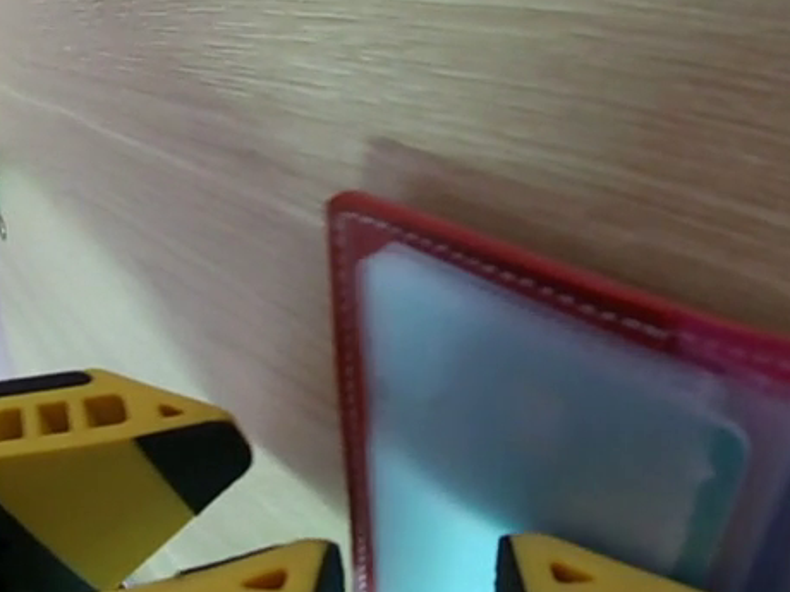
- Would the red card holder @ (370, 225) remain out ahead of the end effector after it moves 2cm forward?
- yes
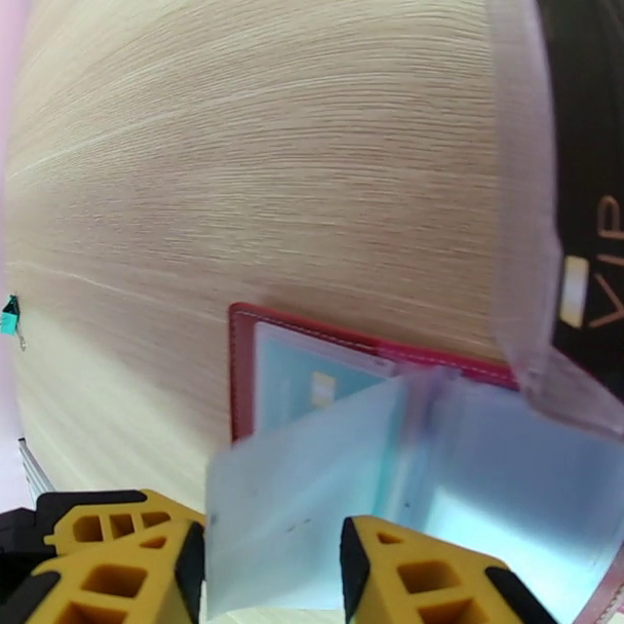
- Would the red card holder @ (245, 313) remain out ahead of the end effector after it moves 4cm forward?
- yes
